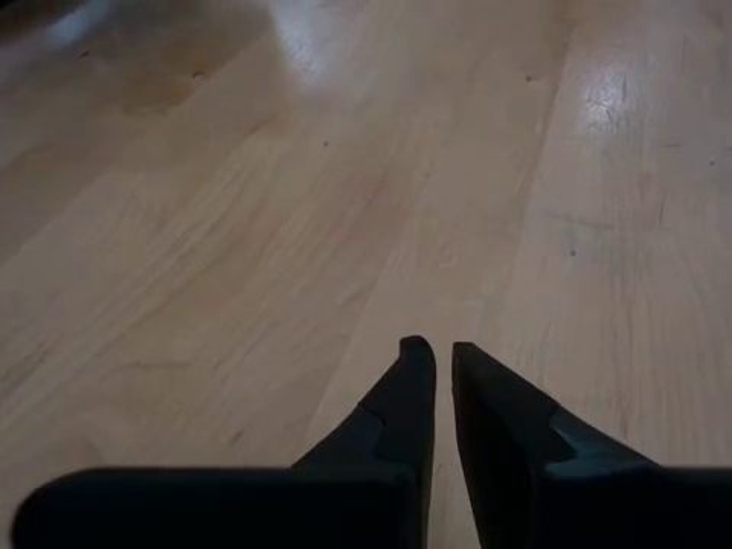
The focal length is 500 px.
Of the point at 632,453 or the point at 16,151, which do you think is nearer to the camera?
the point at 632,453

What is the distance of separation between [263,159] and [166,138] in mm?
50

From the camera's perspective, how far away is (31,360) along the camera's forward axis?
0.159 meters

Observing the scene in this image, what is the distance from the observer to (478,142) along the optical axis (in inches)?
8.78

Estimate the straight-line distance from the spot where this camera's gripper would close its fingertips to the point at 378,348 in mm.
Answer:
50

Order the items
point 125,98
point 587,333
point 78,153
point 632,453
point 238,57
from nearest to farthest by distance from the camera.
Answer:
point 632,453 → point 587,333 → point 78,153 → point 125,98 → point 238,57

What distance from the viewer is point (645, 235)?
183 millimetres

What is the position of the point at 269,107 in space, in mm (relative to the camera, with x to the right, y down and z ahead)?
(-47, -82, 246)

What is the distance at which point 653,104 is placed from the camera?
0.239 metres

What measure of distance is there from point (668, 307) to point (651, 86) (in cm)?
14.8

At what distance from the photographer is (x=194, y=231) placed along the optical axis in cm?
19.3

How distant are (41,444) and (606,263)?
0.189 metres

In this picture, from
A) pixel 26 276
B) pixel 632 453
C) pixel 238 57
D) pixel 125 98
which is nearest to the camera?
pixel 632 453

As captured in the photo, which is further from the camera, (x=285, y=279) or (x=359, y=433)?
(x=285, y=279)

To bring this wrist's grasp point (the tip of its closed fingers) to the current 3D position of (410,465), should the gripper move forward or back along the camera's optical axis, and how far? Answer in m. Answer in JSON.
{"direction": "back", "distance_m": 0.051}

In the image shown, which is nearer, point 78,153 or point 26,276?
point 26,276

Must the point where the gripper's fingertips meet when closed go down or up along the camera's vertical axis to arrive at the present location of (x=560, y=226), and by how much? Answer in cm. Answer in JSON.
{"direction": "up", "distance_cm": 3.9}

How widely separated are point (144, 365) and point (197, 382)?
19 mm

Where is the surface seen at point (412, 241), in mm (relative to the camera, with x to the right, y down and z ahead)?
(18, -12, 185)

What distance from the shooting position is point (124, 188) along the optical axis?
0.210 meters

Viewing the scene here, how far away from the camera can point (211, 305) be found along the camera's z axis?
0.170 m

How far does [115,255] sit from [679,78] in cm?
28.6

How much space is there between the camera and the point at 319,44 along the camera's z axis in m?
0.285

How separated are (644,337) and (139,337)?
6.45 inches

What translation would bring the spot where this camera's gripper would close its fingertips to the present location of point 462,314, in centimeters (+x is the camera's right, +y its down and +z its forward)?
(1.6, -0.7, 5.5)

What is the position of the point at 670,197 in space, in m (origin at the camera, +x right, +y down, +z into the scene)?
(0.126, -0.032, 0.196)

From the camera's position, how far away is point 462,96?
0.247 metres
